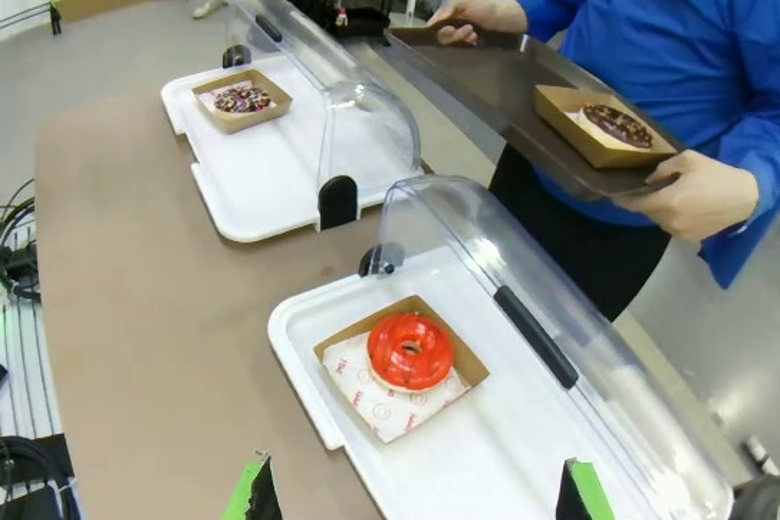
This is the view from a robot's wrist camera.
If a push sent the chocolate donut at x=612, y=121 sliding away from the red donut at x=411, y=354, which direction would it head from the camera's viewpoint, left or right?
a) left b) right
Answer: b
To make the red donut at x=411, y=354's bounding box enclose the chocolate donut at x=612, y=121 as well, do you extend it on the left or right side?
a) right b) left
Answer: a
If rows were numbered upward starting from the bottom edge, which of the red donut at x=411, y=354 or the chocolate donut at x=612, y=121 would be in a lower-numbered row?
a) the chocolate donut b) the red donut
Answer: b
